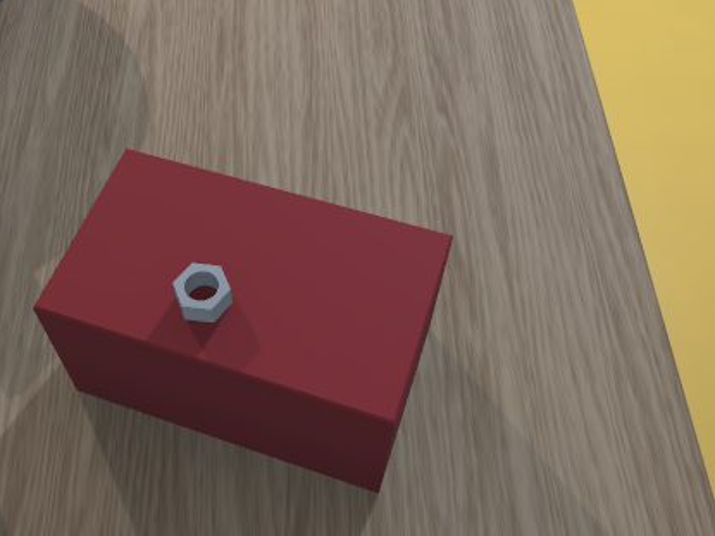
(1) i need the depth for the nut near x=197, y=280
Solution: 27 centimetres
(2) Could you work out the distance between the nut near x=197, y=280 and the box near x=281, y=331?
Solution: 3 centimetres
(3) Depth order question: does the point at x=130, y=226 come after the point at x=393, y=69 going away from the camera?
Solution: no
(4) How much distance separates the camera from the point at x=95, y=445?
Solution: 31 centimetres
